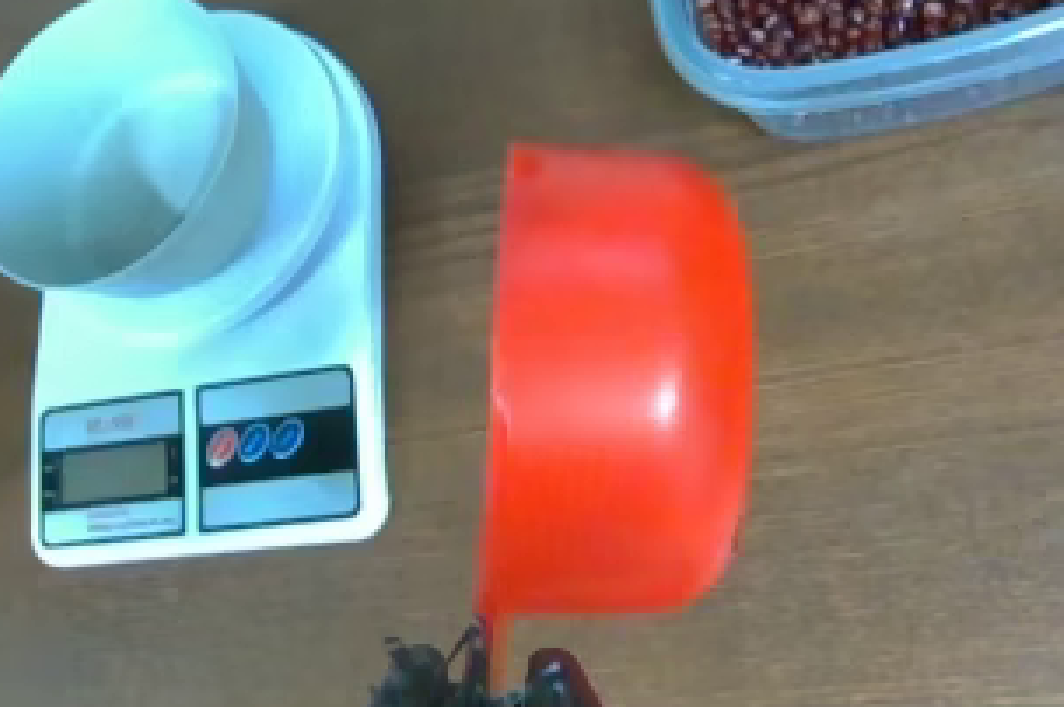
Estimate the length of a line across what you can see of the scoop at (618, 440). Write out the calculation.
Actual size ≈ 4.1 cm
Opposite edges: (610, 609), (633, 155)
Size in pixels = sqrt((633 - 610)^2 + (609 - 155)^2) = 455 px
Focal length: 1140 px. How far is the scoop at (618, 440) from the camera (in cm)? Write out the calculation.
Distance from the camera = focal length * actual size / size in pixels = 1140 * 4.1 / 455 = 10.3 cm
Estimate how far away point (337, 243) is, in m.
0.438
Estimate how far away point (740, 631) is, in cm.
36.6
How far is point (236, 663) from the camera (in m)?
0.423
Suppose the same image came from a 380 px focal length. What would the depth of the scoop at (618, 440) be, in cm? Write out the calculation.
Distance from the camera = focal length * actual size / size in pixels = 380 * 4.1 / 455 = 3.4 cm
